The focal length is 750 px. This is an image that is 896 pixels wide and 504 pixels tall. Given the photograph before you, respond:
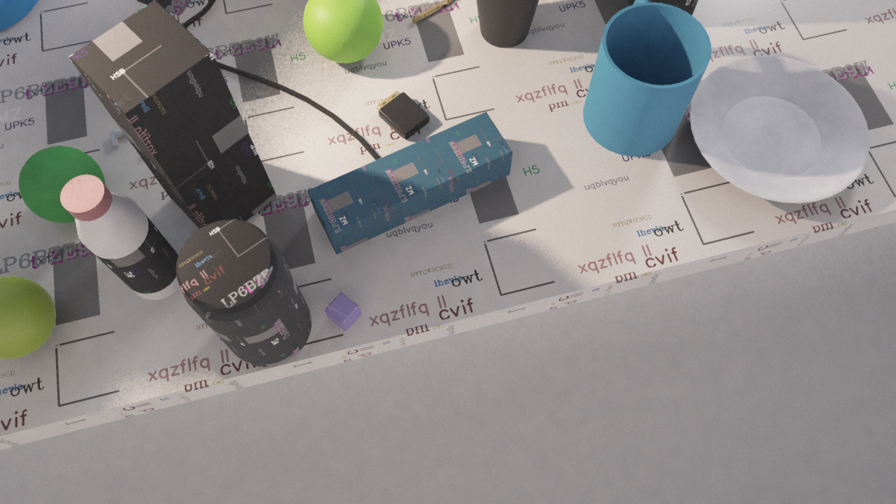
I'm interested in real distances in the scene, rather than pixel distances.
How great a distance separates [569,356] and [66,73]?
845mm

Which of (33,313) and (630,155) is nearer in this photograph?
(33,313)

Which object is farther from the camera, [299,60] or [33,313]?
[299,60]

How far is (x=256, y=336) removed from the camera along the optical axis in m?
0.538

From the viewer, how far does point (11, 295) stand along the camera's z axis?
57.7 centimetres

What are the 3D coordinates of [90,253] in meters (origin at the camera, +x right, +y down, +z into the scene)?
(-0.314, 0.002, 0.655)

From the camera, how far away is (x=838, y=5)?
765 mm

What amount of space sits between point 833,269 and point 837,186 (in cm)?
73.3

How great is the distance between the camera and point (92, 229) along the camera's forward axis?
53.0 cm

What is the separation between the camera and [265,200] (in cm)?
66.7

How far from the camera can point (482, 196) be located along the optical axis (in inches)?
26.61

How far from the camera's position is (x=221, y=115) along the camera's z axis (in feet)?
1.790

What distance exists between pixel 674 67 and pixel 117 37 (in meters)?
0.467

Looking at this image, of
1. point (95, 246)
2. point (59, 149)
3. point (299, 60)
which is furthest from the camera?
point (299, 60)

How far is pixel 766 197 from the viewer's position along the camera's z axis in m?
0.649

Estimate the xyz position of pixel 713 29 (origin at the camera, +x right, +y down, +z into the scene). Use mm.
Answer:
(268, -225, 753)

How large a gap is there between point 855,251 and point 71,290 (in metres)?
1.243

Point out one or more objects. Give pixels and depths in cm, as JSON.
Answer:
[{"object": "box", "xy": [411, 182], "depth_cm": 63.7}]
